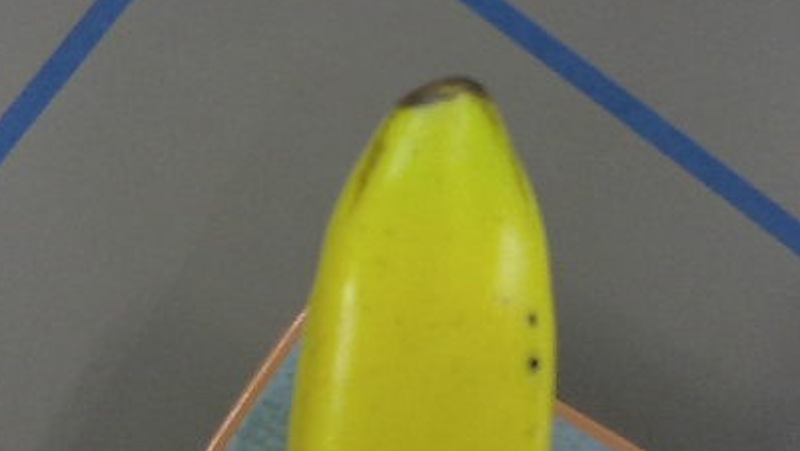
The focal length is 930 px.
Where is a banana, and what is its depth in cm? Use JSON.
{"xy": [423, 402], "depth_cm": 13.7}
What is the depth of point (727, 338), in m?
0.33
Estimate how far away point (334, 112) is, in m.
0.33
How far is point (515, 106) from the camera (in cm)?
33.1
